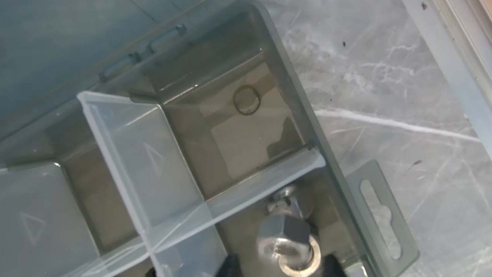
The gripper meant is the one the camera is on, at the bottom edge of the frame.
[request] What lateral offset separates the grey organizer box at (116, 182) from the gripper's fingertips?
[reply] 6.2 cm to the left.
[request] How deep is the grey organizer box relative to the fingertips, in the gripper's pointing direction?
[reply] 1.4 cm.
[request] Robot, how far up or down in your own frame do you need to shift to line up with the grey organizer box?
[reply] 2.7 cm up.
